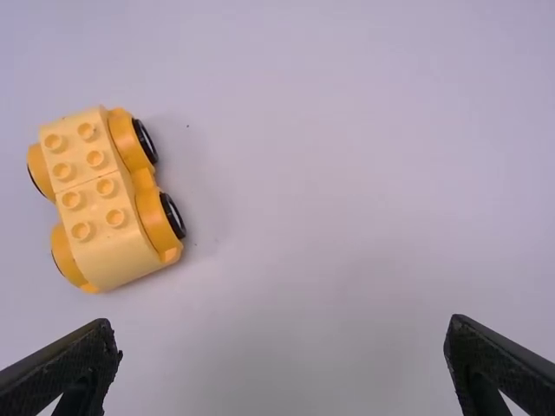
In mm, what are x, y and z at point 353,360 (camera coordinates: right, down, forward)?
(40, 79, 179)

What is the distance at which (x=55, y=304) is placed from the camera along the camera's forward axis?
18.0 cm

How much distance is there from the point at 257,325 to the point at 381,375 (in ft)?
0.230

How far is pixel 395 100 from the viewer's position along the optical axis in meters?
0.222

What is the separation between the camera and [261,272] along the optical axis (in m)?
0.189

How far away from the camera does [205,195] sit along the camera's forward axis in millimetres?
200

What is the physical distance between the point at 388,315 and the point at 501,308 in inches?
2.59

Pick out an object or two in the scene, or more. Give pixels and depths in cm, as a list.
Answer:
- yellow car (102,199): 15.7 cm

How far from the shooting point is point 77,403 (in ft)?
0.267

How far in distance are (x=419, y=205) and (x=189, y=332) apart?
0.150 meters

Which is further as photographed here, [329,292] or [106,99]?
[106,99]

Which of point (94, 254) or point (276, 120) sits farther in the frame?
point (276, 120)

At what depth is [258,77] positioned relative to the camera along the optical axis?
0.222 m

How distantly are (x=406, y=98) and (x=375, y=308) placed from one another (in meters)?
0.137

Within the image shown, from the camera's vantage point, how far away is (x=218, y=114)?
0.701 ft

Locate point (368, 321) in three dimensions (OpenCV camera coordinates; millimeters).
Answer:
(49, 60, 185)

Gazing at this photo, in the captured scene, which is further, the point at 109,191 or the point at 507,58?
the point at 507,58

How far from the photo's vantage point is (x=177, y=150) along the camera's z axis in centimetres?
20.6
